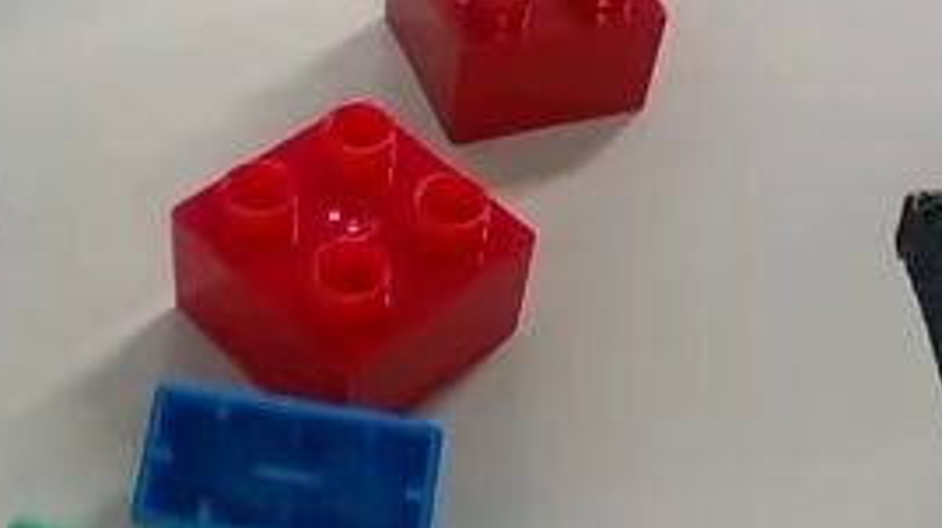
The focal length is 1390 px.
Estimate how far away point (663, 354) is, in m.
0.173
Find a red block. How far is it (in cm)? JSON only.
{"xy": [348, 264], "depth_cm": 16.0}
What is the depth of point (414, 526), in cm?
14.8
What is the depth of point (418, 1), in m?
0.204
